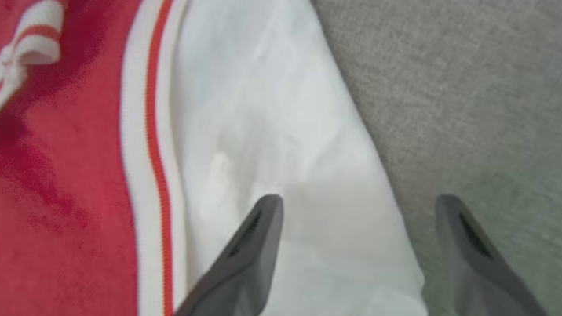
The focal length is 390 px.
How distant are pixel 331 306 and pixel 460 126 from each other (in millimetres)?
65

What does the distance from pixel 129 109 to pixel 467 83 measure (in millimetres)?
99

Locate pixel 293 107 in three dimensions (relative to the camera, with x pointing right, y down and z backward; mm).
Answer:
(4, -15, -116)

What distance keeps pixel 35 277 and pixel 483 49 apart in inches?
5.86

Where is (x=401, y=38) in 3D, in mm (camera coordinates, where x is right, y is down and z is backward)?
(37, -37, -115)

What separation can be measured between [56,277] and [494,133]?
0.14m

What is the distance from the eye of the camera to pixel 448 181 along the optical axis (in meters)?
0.11

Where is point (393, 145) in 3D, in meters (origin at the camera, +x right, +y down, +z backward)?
(0.035, -0.004, -0.116)

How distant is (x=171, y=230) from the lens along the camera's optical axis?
0.378 ft

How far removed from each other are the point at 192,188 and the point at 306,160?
3.4 cm

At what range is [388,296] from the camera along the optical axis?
0.10 metres

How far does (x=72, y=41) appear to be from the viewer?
127 mm

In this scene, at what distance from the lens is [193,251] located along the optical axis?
0.12m

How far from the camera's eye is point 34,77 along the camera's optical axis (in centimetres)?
12.7

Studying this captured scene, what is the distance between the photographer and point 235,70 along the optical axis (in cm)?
12.2

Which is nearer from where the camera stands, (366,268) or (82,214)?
(366,268)

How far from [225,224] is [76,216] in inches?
1.78

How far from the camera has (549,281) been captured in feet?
0.32

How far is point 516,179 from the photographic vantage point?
10.2cm
